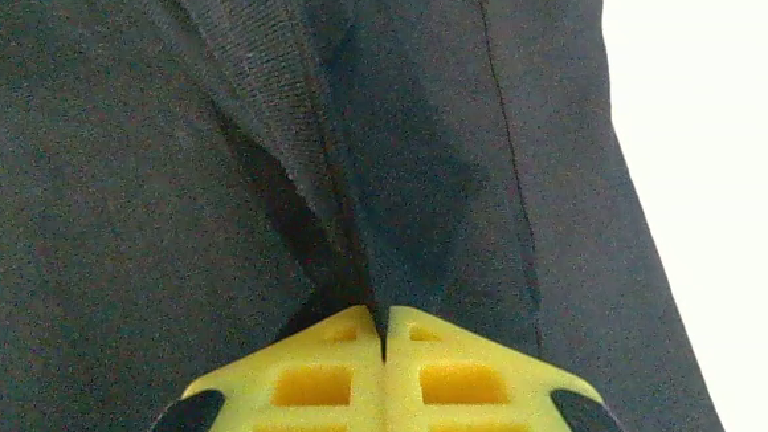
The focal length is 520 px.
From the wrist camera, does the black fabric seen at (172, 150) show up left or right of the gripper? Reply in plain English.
In this image, the black fabric seen at (172, 150) sits on the gripper's left.
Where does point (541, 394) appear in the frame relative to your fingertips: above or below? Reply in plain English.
In the frame, point (541, 394) is below the fingertips.
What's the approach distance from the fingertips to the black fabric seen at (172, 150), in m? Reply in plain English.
Depth-wise, along the approach, the black fabric seen at (172, 150) lies in front of the fingers by 0.057 metres.
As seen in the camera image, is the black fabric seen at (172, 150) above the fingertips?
Yes.
